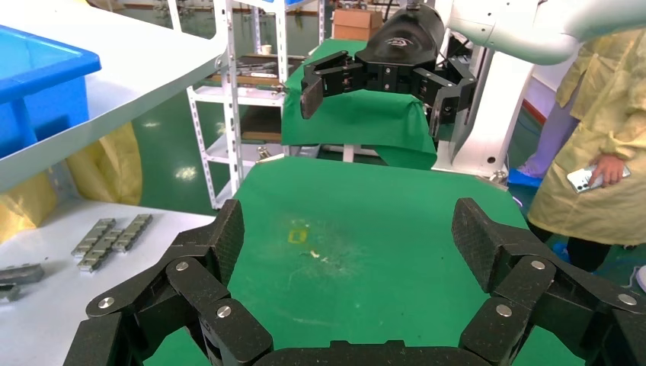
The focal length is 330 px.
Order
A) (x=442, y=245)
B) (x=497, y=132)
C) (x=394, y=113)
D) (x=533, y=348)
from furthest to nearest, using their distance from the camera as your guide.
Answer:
(x=497, y=132)
(x=394, y=113)
(x=442, y=245)
(x=533, y=348)

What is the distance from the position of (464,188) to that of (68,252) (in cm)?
82.1

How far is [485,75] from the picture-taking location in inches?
58.74

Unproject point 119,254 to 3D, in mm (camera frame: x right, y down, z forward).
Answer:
(-401, 132, 645)

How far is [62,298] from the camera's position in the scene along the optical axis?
548mm

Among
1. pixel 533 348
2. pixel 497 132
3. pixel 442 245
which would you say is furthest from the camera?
pixel 497 132

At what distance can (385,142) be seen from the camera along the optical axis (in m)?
1.317

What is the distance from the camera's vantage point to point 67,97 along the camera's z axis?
28.4 centimetres

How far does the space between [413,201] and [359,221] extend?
13.8 cm

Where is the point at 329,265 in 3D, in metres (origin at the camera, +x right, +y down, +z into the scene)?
(0.009, 0.128, 0.541)

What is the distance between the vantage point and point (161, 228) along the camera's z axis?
722 mm

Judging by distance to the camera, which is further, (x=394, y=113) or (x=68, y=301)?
(x=394, y=113)

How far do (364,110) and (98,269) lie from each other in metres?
0.968

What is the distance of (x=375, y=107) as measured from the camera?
1243 mm

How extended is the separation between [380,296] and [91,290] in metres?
0.494

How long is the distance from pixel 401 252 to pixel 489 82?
4.112 feet

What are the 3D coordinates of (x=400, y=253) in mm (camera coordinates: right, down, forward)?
(132, 114, 570)

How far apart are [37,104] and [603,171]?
4.409 feet

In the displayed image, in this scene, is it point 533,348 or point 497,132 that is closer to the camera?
point 533,348

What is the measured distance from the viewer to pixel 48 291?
1.821ft

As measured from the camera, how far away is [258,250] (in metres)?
0.558

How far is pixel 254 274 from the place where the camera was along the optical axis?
51.9cm

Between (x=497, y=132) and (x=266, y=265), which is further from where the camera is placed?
(x=497, y=132)
